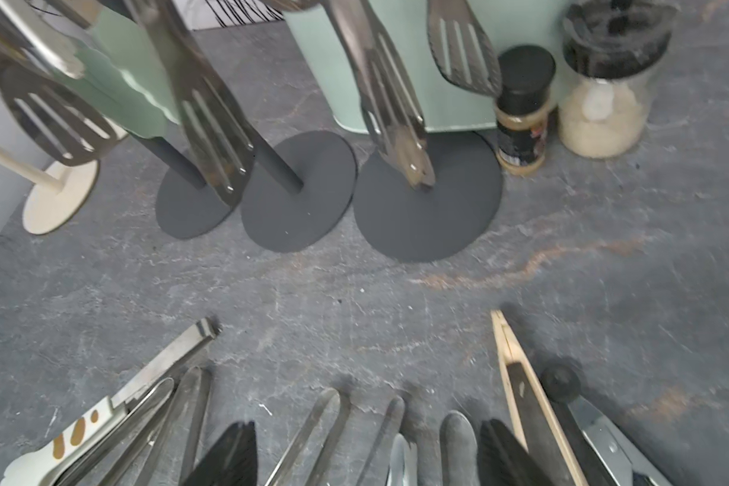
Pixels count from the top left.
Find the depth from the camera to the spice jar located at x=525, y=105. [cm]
roughly 27.1 centimetres
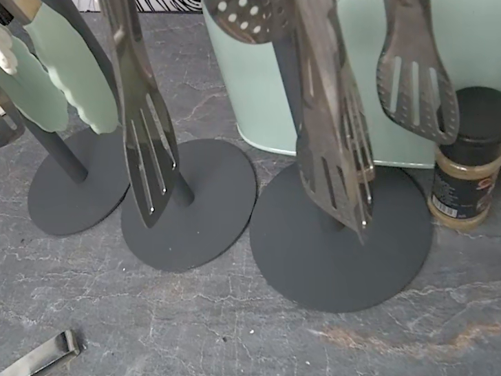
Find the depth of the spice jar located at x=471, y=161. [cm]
roughly 27.8 centimetres
